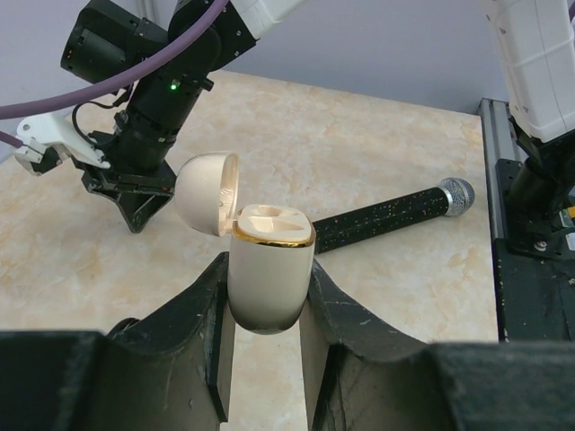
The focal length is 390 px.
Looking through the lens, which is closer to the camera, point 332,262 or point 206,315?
point 206,315

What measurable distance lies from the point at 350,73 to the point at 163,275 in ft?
1.958

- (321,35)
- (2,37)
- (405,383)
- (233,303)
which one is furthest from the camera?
(321,35)

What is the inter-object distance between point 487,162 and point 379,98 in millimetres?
289

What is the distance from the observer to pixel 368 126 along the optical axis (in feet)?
2.287

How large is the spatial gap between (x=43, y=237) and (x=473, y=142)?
0.671m

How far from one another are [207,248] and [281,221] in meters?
0.381

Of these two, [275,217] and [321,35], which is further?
[321,35]

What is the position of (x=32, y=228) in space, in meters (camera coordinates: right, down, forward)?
(-0.327, 0.017, 0.477)

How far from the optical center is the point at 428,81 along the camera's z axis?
792mm

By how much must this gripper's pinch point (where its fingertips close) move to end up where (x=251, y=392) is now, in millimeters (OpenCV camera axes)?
(-25, 143, 203)

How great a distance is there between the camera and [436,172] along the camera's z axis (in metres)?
0.607

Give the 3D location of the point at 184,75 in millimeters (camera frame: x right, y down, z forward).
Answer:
(-93, -126, 344)

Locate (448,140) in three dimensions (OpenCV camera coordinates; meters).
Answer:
(0.273, -0.128, 0.674)

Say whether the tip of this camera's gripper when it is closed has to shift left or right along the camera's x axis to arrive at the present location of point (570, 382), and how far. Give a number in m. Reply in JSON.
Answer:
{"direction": "right", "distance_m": 0.031}

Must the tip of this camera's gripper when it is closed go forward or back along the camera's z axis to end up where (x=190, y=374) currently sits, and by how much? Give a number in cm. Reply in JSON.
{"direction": "back", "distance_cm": 8.5}

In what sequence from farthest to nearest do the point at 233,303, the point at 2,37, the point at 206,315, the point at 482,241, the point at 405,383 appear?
the point at 2,37
the point at 482,241
the point at 233,303
the point at 206,315
the point at 405,383

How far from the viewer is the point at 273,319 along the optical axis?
0.346 feet

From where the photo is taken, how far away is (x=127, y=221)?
0.450 m

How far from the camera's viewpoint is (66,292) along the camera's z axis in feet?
1.357

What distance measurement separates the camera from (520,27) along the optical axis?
0.357 metres

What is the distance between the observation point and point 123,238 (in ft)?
1.556

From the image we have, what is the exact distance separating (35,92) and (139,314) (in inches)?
18.75

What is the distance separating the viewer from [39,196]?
51.9 cm

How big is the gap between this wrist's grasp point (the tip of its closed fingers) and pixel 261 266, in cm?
5.2

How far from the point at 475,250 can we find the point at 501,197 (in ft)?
0.363

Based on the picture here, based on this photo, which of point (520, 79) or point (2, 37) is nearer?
point (520, 79)
